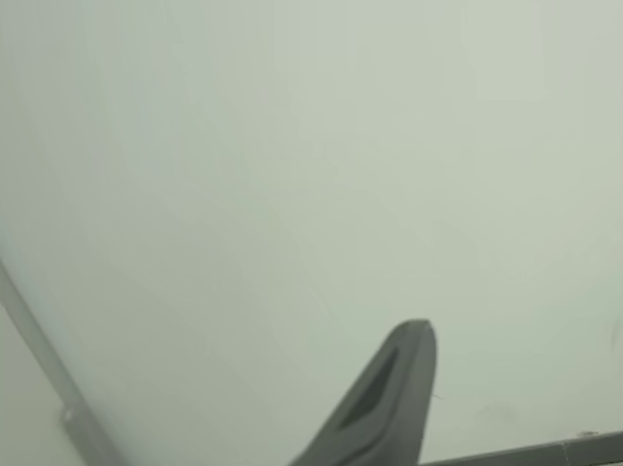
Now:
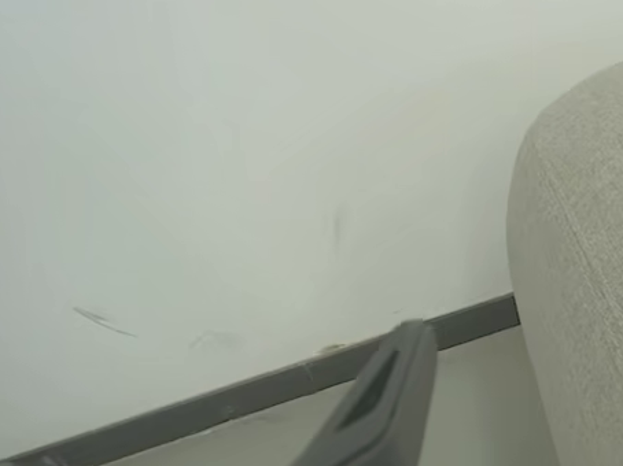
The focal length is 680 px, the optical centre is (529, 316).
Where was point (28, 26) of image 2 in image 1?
[427, 161]
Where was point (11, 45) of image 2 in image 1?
[413, 173]
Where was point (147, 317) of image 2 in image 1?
[451, 385]
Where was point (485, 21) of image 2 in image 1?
out of view
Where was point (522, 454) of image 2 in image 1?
out of view
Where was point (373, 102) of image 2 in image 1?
out of view
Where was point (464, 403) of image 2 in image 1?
out of view
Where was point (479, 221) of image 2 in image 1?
out of view
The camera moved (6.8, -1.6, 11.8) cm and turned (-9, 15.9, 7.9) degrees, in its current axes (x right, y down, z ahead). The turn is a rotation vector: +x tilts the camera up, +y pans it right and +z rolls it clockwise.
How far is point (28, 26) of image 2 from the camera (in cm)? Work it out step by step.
In image 1: (427, 161)
Lens distortion: too large to triangulate
Depth ≈ 54.6 cm
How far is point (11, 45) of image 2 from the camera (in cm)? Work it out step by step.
In image 1: (413, 173)
Lens distortion: too large to triangulate
Depth ≈ 55.2 cm
